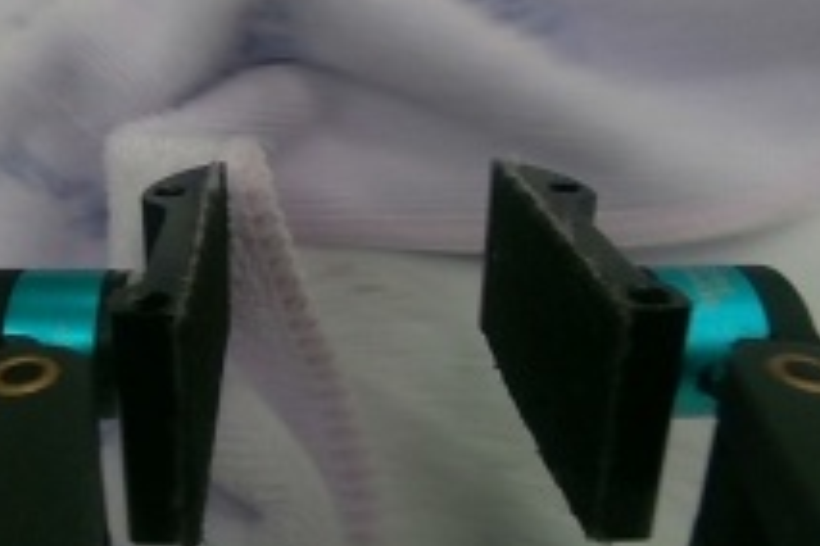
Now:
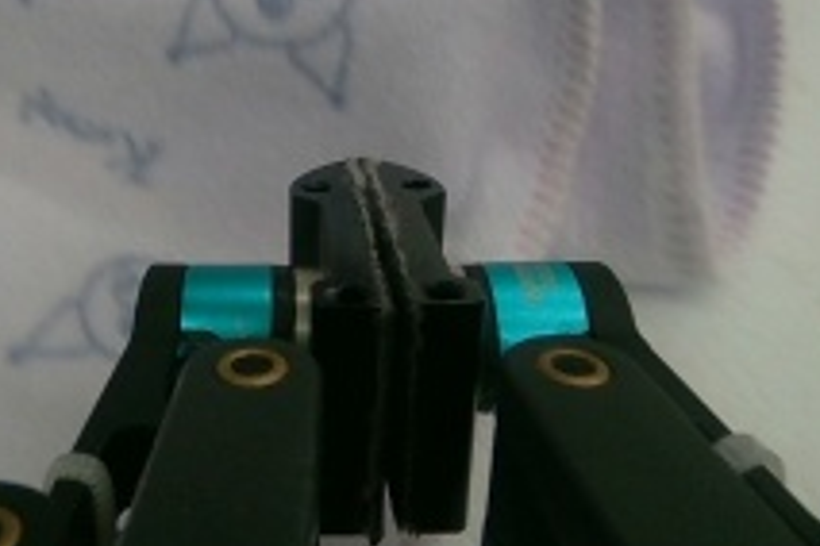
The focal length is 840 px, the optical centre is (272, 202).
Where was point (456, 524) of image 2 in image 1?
on the gripper
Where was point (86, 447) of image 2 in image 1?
on the gripper
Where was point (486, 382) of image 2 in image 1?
on the gripper
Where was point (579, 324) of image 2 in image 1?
on the gripper
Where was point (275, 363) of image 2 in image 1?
on the gripper
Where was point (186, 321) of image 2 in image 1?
on the gripper
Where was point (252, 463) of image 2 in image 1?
on the gripper
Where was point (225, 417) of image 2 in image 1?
on the gripper
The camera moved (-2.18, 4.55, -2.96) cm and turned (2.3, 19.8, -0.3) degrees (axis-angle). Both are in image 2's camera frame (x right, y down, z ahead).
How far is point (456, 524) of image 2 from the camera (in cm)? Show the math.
Match in image 1: it moves with the camera, so can't triangulate
Estimated depth ≈ 8.1 cm
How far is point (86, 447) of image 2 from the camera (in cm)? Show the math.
Match in image 1: it moves with the camera, so can't triangulate
Estimated depth ≈ 7.1 cm
